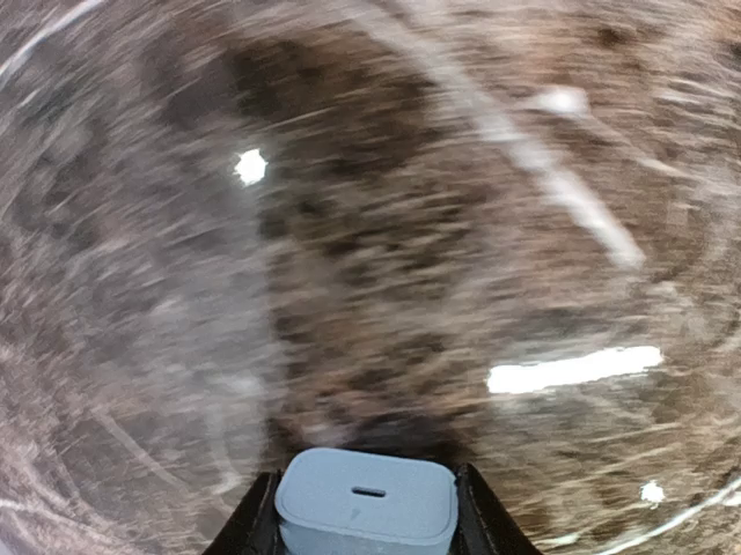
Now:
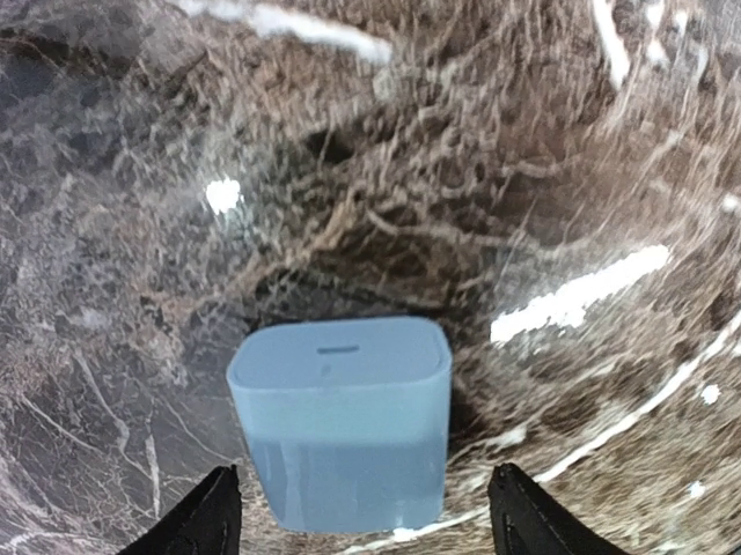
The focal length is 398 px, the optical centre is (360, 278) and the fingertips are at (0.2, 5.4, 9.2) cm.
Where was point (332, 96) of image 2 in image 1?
[592, 284]
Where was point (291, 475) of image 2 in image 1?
out of view
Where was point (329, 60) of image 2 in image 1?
[605, 256]
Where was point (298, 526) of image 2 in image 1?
out of view
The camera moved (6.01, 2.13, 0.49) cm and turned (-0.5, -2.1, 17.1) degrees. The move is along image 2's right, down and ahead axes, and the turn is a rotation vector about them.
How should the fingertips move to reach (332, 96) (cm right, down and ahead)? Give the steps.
Match in image 1: (592, 284)
Lens distortion: too large to triangulate
Estimated depth ≈ 7.5 cm
Right of the camera ≈ -0.6 cm
Down from the camera ≈ -3.7 cm
From the fingertips = (right, down, depth) - fingertips = (-0.6, -3.7, 7.5) - (0.2, 5.4, 9.2) = (-0.8, -9.1, -1.7) cm
If I closed now, would that point be between the fingertips? no
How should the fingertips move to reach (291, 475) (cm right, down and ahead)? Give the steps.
Match in image 1: out of view, so can't triangulate
Estimated depth ≈ 7.8 cm
Right of the camera ≈ -1.5 cm
Down from the camera ≈ 4.3 cm
From the fingertips = (right, down, depth) - fingertips = (-1.5, 4.3, 7.8) - (0.2, 5.4, 9.2) = (-1.7, -1.1, -1.4) cm
If I closed now, would that point be between the fingertips? maybe
